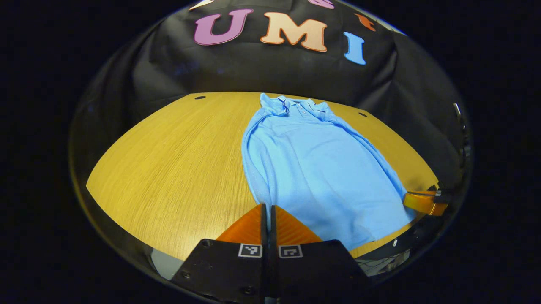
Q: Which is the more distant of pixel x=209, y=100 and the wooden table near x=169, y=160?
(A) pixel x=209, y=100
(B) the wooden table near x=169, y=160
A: A
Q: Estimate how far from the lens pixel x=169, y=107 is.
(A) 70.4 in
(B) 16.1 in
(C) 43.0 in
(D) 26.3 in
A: B
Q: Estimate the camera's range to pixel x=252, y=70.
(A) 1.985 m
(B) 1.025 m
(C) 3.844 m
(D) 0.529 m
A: D
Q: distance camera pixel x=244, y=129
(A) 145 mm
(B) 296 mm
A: B
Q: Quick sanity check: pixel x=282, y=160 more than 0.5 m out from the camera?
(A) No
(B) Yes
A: A
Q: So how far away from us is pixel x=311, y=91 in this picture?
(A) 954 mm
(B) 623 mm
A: B
